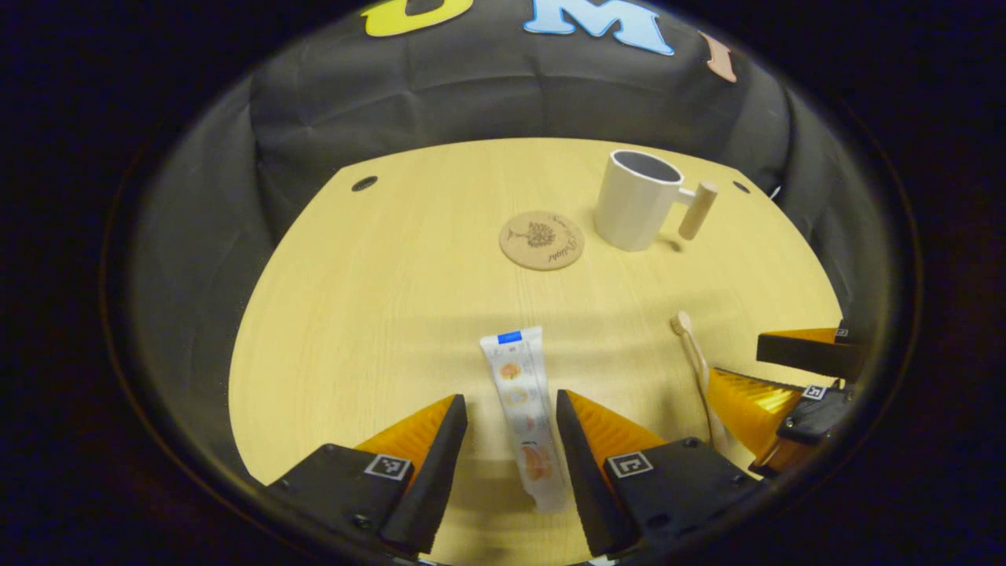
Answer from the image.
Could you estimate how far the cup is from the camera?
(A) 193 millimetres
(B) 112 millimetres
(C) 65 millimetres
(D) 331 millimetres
A
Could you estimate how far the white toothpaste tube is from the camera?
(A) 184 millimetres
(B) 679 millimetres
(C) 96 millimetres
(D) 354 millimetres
A
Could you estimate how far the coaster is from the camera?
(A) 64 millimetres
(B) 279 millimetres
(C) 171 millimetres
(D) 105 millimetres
B
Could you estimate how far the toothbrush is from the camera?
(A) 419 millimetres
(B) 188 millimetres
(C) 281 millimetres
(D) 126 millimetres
B
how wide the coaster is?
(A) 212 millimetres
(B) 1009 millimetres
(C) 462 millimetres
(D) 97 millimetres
D
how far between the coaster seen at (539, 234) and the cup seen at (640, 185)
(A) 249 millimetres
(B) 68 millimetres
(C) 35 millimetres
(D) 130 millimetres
D
